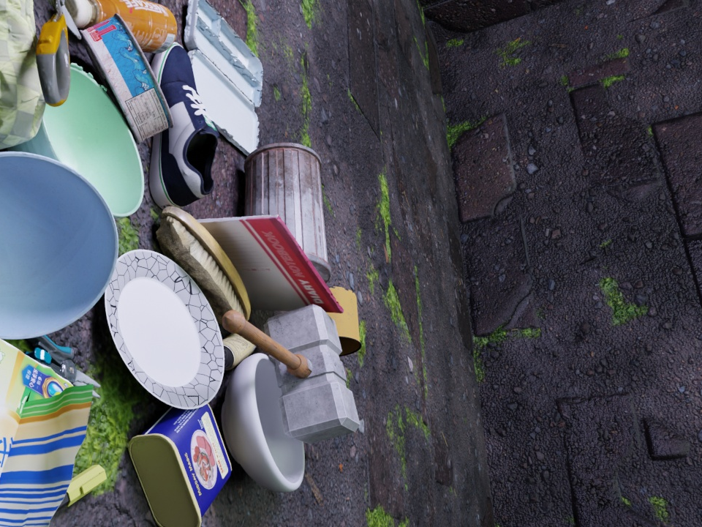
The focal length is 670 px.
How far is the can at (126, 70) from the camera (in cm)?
72.0
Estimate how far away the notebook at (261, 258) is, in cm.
89.0
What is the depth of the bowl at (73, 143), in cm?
63.0
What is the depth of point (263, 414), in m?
0.83
